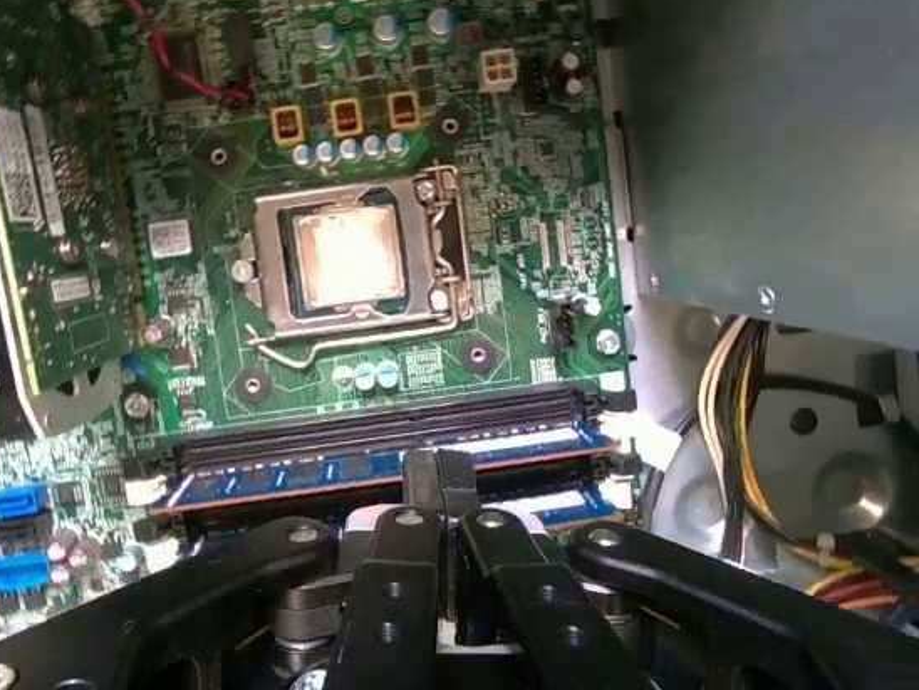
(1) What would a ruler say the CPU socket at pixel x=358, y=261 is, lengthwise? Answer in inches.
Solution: 2.9
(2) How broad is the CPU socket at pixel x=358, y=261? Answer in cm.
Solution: 5.0
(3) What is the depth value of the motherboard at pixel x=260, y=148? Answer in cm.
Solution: 21.3
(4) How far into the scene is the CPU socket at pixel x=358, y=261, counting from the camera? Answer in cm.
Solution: 21.2
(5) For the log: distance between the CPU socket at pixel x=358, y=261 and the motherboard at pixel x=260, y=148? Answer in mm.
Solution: 48
